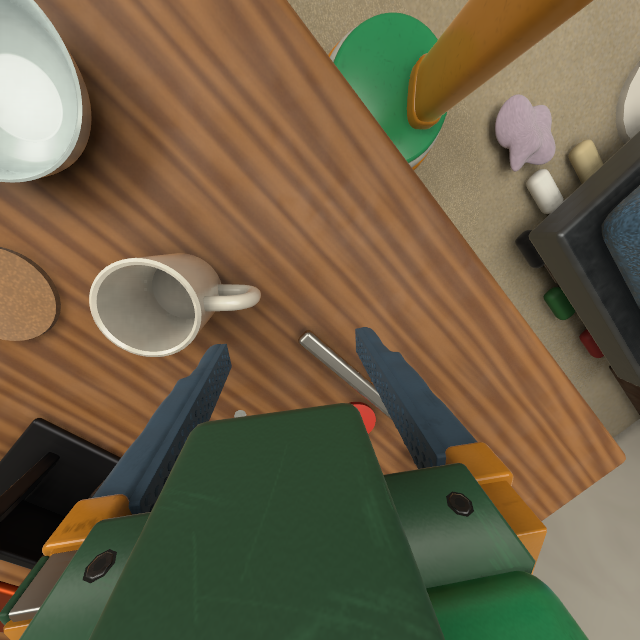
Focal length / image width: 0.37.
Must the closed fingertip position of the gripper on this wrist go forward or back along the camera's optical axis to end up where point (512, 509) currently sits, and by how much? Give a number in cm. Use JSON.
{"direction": "back", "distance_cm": 10.8}

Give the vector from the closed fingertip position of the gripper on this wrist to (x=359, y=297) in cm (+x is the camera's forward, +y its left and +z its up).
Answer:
(8.9, -5.6, 4.0)

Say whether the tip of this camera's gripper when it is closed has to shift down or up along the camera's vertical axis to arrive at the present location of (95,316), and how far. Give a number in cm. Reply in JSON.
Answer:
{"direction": "up", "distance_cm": 2.0}

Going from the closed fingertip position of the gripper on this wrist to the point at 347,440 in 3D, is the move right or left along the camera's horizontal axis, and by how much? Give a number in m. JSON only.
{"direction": "right", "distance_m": 0.021}

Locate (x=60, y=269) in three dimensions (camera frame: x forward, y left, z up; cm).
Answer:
(21.7, 21.8, 4.2)

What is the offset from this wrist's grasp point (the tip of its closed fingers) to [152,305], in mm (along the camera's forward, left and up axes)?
(53, 125, 30)

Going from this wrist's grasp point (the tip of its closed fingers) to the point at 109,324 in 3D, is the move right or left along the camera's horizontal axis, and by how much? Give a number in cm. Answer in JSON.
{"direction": "left", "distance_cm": 12.1}

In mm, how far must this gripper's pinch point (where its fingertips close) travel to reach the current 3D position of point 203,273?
95

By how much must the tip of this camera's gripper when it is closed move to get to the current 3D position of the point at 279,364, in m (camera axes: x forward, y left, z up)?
(0.102, 0.025, -0.029)

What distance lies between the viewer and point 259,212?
0.725 ft

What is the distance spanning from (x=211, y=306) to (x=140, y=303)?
2.93 inches

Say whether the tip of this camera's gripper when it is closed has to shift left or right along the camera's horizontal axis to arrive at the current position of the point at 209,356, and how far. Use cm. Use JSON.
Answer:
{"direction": "left", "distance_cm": 4.4}

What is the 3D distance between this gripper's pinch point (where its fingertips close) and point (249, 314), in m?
0.10

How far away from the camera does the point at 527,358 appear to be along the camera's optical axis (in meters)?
0.30

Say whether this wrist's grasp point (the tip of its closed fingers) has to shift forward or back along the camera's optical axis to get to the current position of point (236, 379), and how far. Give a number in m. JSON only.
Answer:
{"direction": "forward", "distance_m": 0.101}

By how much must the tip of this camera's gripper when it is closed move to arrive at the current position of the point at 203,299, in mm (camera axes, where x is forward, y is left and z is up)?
(10, 63, 32)

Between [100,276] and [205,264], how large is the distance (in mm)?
74

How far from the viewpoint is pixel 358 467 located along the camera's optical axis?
0.117 feet

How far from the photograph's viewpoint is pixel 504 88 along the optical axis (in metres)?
0.92

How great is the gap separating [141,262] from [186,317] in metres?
0.09
